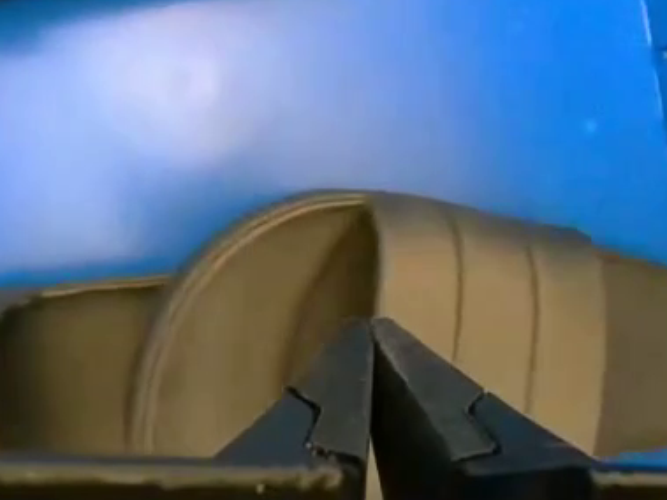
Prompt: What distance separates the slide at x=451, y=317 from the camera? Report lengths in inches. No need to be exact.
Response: 6in.

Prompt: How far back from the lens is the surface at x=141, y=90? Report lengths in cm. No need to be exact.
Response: Estimated at 21cm.

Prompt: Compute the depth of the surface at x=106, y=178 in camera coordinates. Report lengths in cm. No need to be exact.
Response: 21cm.

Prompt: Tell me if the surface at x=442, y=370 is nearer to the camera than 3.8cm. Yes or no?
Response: No

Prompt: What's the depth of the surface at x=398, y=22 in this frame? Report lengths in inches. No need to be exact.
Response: It's 9in away.

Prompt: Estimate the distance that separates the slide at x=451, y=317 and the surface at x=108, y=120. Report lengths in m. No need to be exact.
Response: The distance is about 0.14m.

